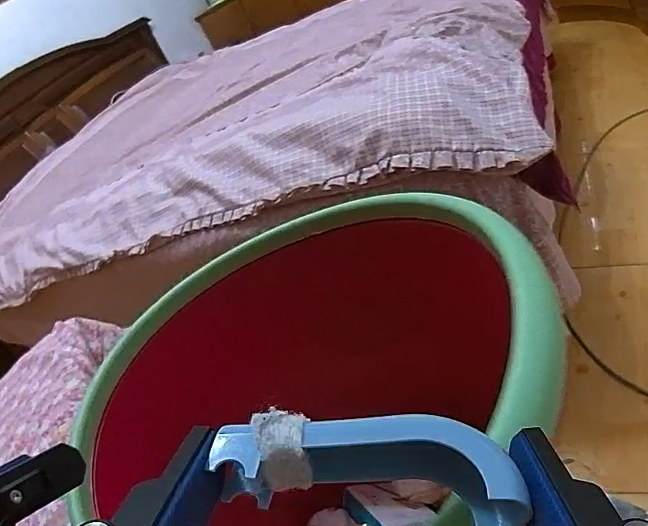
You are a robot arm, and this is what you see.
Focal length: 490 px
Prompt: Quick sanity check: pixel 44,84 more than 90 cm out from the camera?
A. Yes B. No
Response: A

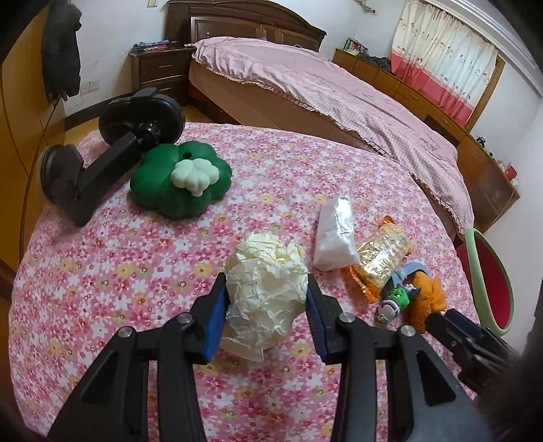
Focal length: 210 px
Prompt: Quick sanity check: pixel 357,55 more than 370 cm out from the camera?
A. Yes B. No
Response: B

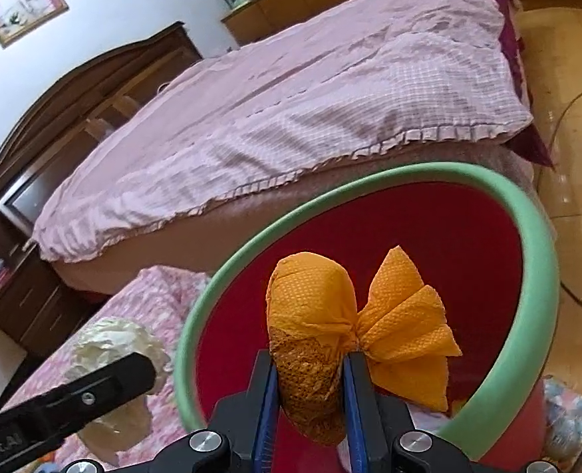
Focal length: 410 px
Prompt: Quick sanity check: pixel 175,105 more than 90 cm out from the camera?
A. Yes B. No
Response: A

